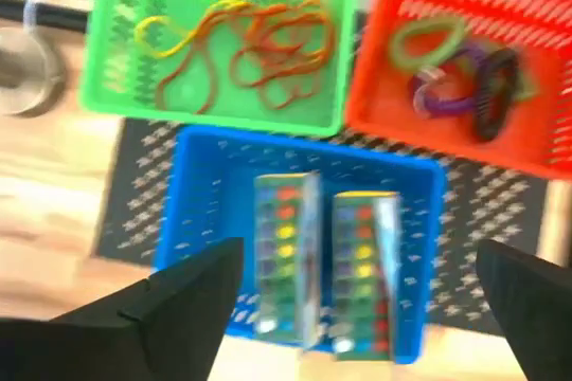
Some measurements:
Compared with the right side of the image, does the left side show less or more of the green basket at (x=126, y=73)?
more
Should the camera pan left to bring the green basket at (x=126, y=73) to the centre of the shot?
yes
